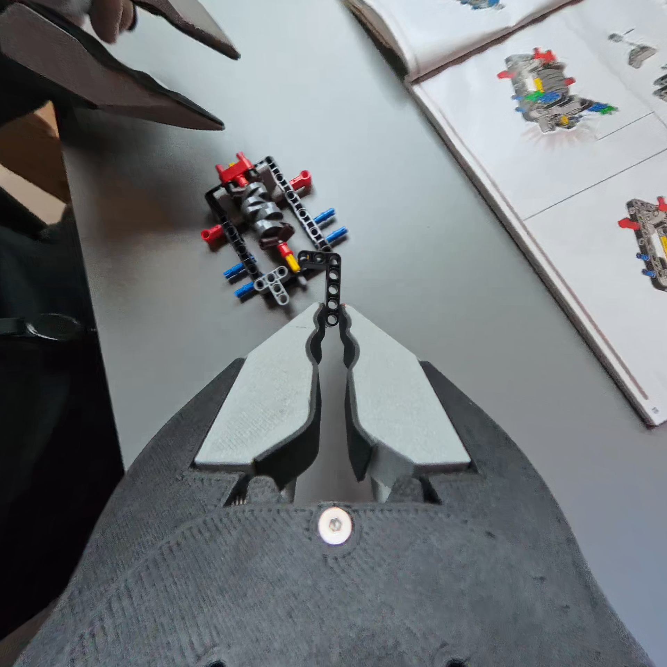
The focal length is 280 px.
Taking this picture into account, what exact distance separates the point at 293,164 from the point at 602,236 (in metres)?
0.207

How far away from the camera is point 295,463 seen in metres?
0.070

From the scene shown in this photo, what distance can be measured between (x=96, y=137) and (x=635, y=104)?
1.299 feet

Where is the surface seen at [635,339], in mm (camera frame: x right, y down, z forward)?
(170, 4, 158)

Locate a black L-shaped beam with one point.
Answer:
(331, 278)

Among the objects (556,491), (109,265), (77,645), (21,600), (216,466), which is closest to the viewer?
(77,645)

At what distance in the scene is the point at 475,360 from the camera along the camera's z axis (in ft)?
0.556

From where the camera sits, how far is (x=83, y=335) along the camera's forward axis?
23.8cm

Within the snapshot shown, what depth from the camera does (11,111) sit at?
0.244 meters

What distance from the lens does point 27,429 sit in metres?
0.203

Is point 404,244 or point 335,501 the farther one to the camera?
point 404,244

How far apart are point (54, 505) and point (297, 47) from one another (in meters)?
0.417

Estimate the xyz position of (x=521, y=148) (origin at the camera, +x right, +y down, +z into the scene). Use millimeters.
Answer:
(125, -122, 185)

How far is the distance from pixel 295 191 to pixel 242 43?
0.158m

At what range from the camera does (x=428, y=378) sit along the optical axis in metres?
0.089

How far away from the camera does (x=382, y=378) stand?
88 millimetres

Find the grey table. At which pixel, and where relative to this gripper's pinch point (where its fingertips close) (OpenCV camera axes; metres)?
(397,216), offset (0.044, -0.066, 0.039)

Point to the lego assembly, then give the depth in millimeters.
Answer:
(265, 216), 168 millimeters

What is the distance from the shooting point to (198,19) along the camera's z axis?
132 millimetres

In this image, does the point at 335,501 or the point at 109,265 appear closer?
the point at 335,501
